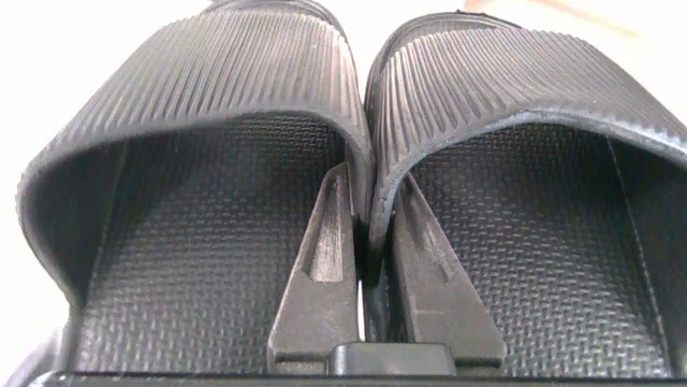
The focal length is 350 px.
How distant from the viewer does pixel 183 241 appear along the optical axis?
0.368 ft

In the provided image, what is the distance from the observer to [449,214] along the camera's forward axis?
117 millimetres

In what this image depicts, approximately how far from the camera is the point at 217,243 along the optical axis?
0.112 m

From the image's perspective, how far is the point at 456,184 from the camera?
121 millimetres

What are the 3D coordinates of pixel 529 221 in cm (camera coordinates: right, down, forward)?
(6.4, 1.0, 11.9)

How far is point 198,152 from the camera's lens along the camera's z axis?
0.124 metres

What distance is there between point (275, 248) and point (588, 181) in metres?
0.112

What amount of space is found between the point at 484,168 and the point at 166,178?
0.110 metres

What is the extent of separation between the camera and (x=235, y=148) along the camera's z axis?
4.92 inches

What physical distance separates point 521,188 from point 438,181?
1.22 inches

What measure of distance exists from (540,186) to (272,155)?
0.096m

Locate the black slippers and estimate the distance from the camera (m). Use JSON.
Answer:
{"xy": [215, 215], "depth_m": 0.118}

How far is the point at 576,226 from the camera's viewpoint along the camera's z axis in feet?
0.387

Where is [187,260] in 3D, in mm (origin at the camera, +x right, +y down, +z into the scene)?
(-48, 21, 109)

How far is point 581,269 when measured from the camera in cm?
11.1
